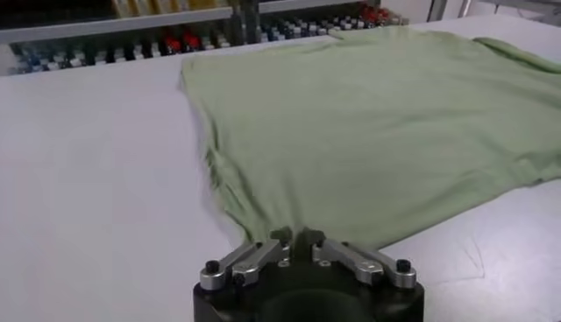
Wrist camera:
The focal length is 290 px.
From the lens, the shirt @ (368, 131) is about 34.5 cm away.
Of the two, point (70, 260) and point (471, 25), the farther is point (471, 25).
The photo places point (456, 205) at a depth of 25.7 cm.
The direct distance between the shirt @ (368, 131) and point (67, 50) works out to 137.4 cm.
Between point (67, 50) and point (181, 112), the greater distance from the camera belongs to point (67, 50).
Taking depth into account, point (491, 24) and point (456, 205) are 67.5 cm apart.
The distance separating point (471, 25) and point (181, 112) is roughly 72.0 cm.
